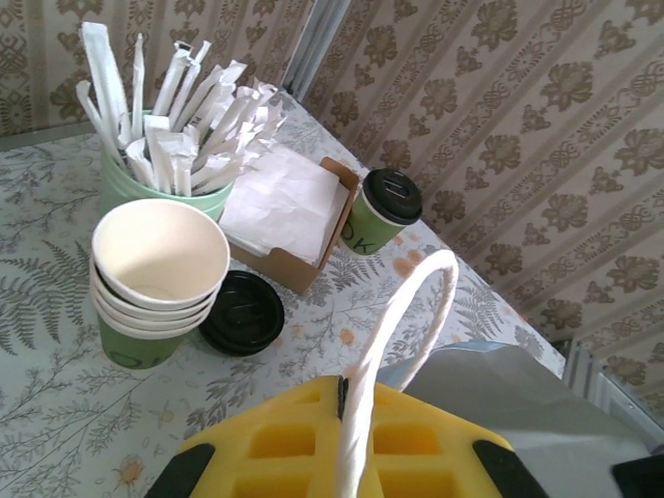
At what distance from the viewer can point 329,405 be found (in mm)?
77

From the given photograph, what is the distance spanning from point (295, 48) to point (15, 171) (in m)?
0.527

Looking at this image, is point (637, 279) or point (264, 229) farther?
point (637, 279)

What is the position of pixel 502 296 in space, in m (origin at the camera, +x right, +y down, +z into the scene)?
(0.324, 0.090, 0.780)

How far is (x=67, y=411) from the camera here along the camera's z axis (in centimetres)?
32.6

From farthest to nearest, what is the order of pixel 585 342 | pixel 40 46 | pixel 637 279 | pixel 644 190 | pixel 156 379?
pixel 585 342 > pixel 637 279 > pixel 644 190 > pixel 40 46 > pixel 156 379

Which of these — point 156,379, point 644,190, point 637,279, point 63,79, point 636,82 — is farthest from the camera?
point 637,279

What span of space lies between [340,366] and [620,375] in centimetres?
56.3

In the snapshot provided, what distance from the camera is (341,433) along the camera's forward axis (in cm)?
6.6

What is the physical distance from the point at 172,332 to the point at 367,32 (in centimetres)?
63.9

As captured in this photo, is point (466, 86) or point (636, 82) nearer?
point (636, 82)

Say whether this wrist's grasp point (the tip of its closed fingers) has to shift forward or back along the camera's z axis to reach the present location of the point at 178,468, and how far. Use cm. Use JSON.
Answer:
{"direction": "back", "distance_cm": 3.5}

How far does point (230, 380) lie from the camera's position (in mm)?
403

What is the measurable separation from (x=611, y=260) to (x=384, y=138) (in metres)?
0.443

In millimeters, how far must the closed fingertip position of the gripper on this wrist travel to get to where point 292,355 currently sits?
370

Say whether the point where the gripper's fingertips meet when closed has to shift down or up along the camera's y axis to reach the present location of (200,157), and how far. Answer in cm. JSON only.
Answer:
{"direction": "up", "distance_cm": 10.0}

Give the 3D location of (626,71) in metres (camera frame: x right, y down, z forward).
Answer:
(0.391, -0.240, 0.538)

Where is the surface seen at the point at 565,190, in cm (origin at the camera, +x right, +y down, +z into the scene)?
(36.7, -9.4, 63.9)

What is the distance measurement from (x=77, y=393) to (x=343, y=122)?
2.163ft

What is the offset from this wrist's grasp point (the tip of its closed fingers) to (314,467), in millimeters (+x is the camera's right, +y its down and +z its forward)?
(-5, -3, -35)

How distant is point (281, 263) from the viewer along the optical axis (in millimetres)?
471

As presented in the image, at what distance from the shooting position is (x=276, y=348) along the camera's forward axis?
1.467ft

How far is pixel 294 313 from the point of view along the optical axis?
1.591 ft

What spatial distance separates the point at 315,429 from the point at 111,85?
1.002 feet

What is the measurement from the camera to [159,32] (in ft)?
1.695

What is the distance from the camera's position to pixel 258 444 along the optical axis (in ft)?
0.229

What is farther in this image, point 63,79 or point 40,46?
point 63,79
